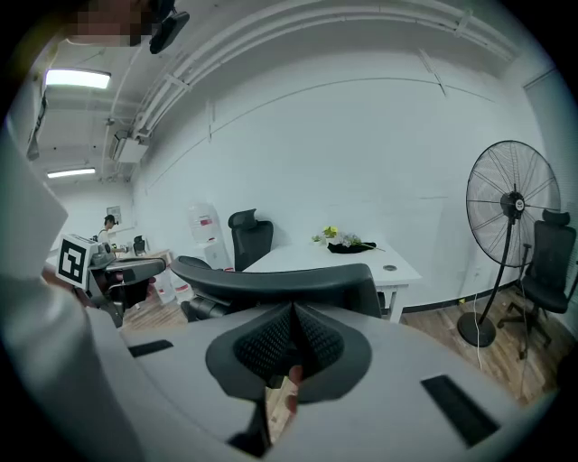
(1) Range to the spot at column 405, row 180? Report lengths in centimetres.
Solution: 87.9 centimetres or so.
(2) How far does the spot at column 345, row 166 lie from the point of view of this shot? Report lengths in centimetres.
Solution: About 103.8 centimetres.
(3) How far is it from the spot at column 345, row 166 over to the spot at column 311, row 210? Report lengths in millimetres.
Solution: The distance is about 483 millimetres.
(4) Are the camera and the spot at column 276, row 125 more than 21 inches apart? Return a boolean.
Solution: True
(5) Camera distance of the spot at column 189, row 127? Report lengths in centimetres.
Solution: The depth is 164.9 centimetres.
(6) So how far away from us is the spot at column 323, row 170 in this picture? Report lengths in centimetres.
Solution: Estimated at 110.7 centimetres.
